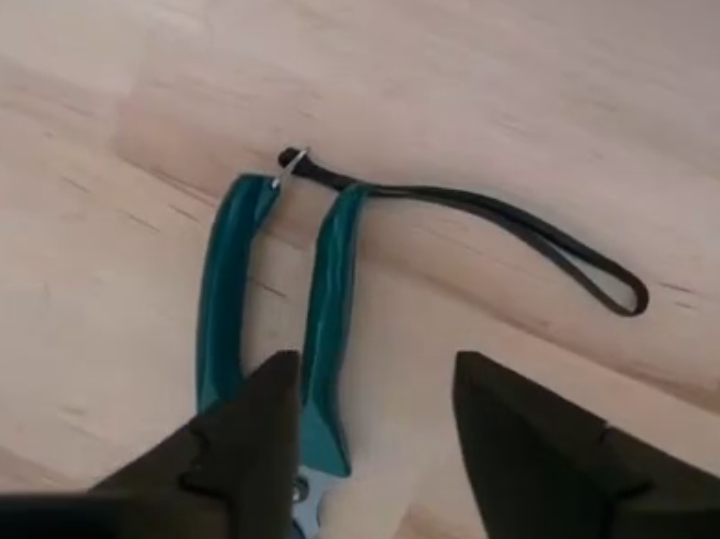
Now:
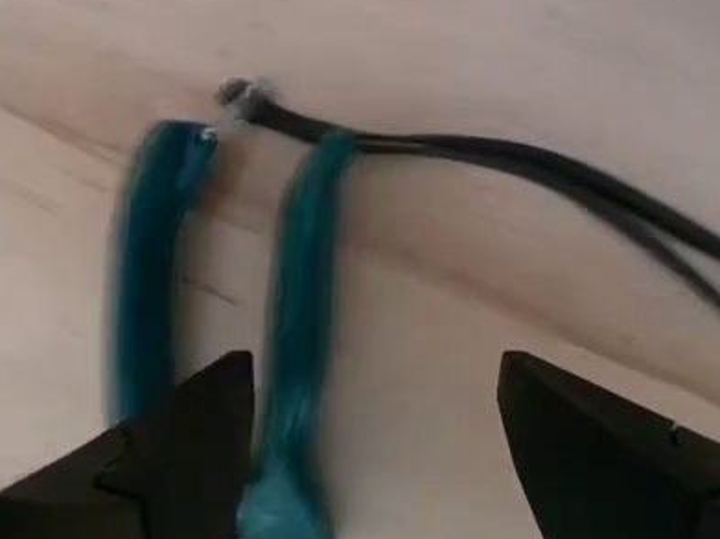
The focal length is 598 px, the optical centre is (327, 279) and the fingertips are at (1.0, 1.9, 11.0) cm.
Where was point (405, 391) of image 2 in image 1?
[398, 357]
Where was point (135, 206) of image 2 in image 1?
[220, 229]
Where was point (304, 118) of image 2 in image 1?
[333, 173]
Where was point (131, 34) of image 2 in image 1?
[217, 115]
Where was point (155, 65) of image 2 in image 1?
[233, 136]
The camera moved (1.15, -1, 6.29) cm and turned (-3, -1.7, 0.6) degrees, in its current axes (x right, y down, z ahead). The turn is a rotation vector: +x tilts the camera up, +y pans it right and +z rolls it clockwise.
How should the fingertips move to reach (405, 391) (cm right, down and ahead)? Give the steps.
Same point in image 1: (398, 357)
Lens distortion: small
Corrected for the turn = (398, 357) rotated by (3, 1.7, -0.6) degrees = (416, 325)
Parallax in y = 325 − 391 = -66 px
Pixels from centre = 325 − 279 = 46 px
Depth = (focal length × move down − pixels from centre × move ahead) / parallax = (598 × (-1) − 46 × 6.29) / (-66) = (-598 − 289.34) / (-66) = -887.34 / (-66) = 13.4 cm
Right of the camera = (x − centre x) × depth / focal length = (405 − 327) × 13.4 / 598 = 1.7 cm
Down from the camera = (y − centre y) × depth / focal length = (391 − 279) × 13.4 / 598 = 2.5 cm
From the fingertips = (right, down, depth) − fingertips = (1.7, 2.5, 13.4) − (1.0, 1.9, 11.0) = (0.7, 0.6, 2.4) cm
Between the fingers? no
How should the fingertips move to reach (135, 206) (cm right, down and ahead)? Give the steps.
Same point in image 1: (220, 229)
Lens distortion: small
Corrected for the turn = (220, 229) rotated by (3, 1.7, -0.6) degrees = (237, 199)
Parallax in x = 237 − 135 = 102 px
Pixels from centre = 237 − 327 = -90 px
Depth = (focal length × move right − pixels from centre × move ahead) / parallax = (598 × 1.15 − (-90) × 6.29) / 102 = (687.7 − (-566.1)) / 102 = 1253.8 / 102 = 12.3 cm
Right of the camera = (x − centre x) × depth / focal length = (135 − 327) × 12.3 / 598 = -3.9 cm
Down from the camera = (y − centre y) × depth / focal length = (206 − 279) × 12.3 / 598 = -1.5 cm
From the fingertips = (right, down, depth) − fingertips = (-3.9, -1.5, 12.3) − (1.0, 1.9, 11.0) = (-4.9, -3.4, 1.3) cm
Between the fingers? no
